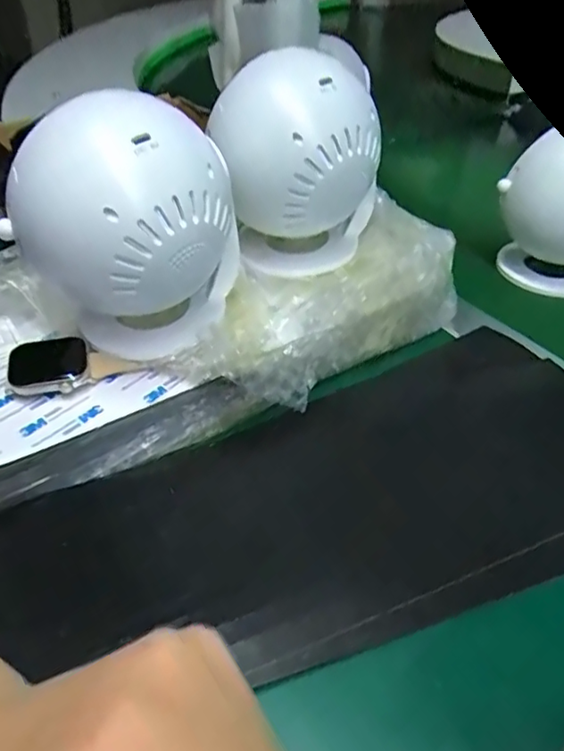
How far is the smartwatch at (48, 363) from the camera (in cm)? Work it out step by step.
Endpoints: (7, 367), (88, 367)
True span ~ 4.4 cm
Span in pixels = 88 - 7 = 81 px
Focal length ~ 570 px
Distance from the camera = focal length * true span / span in pixels = 570 * 4.4 / 81 = 31.0 cm
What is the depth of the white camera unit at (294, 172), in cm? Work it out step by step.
Endpoints: (294, 46), (294, 278)
True span ~ 14.3 cm
Span in pixels = 278 - 46 = 232 px
Distance from the camera = focal length * true span / span in pixels = 570 * 14.3 / 232 = 35.1 cm
